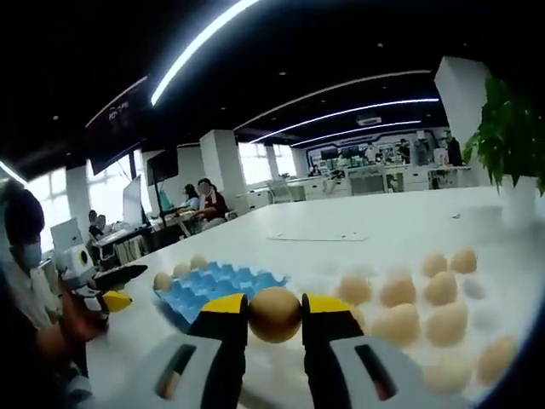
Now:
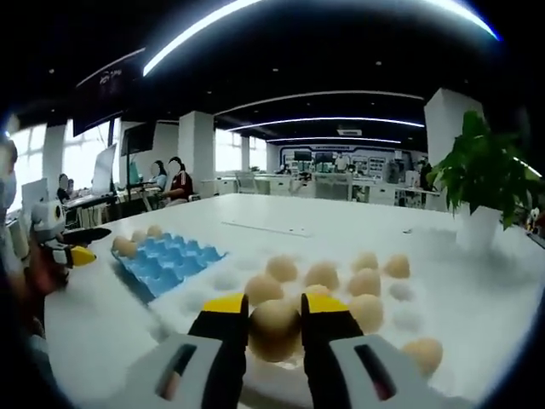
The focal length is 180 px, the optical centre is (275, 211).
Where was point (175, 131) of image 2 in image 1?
[198, 153]
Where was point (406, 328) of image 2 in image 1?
[484, 327]
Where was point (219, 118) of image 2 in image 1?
[239, 132]
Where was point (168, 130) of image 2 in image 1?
[190, 153]
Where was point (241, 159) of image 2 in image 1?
[269, 169]
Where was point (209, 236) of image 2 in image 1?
[259, 257]
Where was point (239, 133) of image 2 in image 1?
[262, 143]
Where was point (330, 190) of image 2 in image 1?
[363, 184]
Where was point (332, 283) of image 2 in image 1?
[411, 294]
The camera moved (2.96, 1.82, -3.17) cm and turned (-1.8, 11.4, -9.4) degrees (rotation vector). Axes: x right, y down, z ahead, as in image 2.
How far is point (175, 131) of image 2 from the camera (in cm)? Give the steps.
Match in image 1: (198, 153)
Lens distortion: too large to triangulate
Depth by eye: about 433.0 cm
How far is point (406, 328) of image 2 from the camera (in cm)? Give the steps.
Match in image 1: (484, 327)
Lens distortion: too large to triangulate
Depth by eye: about 10.7 cm
